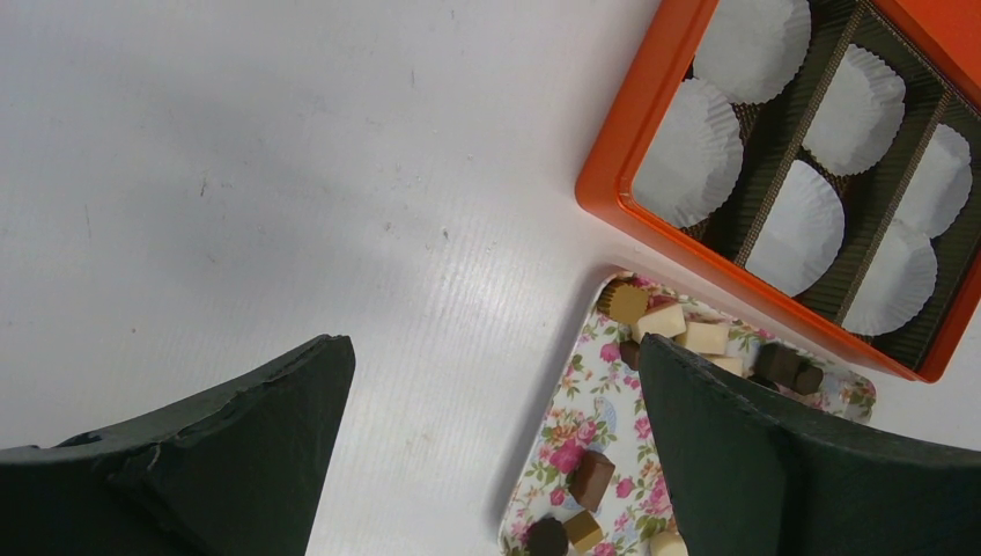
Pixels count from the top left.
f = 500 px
(1) Horizontal direction for moving the dark round chocolate near x=546, y=533 to the orange box near x=938, y=28? (left/right)
Solution: right
(2) Going by the photo, to move the orange box near x=938, y=28 to where the flowered tray near x=594, y=419 is, would you go right or left?
Solution: left
